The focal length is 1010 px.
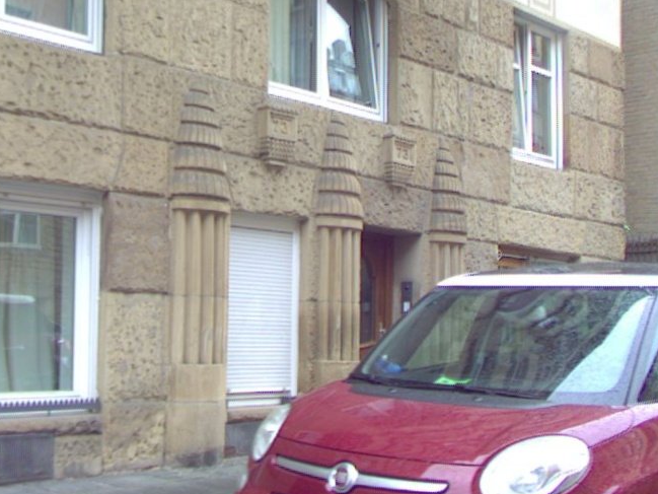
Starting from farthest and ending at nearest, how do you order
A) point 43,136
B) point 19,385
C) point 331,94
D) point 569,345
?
1. point 331,94
2. point 19,385
3. point 43,136
4. point 569,345

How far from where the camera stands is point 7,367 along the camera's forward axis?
773 cm

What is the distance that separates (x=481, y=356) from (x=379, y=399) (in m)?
1.76

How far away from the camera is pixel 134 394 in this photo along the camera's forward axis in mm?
7875

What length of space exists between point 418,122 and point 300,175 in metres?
2.10

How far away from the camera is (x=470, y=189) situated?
39.1ft

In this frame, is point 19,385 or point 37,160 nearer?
point 37,160

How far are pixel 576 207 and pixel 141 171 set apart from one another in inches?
290

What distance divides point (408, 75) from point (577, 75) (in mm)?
3821

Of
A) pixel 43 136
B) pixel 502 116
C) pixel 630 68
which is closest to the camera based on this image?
pixel 43 136

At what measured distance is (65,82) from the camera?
7484mm

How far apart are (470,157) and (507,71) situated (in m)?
1.38

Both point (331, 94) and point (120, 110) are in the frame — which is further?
point (331, 94)

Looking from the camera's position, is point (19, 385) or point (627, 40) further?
point (627, 40)

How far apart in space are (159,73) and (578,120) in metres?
7.24

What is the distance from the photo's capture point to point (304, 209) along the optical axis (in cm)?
962

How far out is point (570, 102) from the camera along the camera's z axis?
1396cm

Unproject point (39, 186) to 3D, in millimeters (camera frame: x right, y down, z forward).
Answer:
(-2208, -453, 7467)

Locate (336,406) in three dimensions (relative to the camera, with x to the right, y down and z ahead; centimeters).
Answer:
(2, 65, 434)

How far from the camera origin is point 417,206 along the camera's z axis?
11.1 m

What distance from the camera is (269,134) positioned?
9120 millimetres

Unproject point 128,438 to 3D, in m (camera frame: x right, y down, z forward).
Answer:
(-1.59, 1.46, 7.80)

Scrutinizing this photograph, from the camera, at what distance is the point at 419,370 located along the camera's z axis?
5116 millimetres
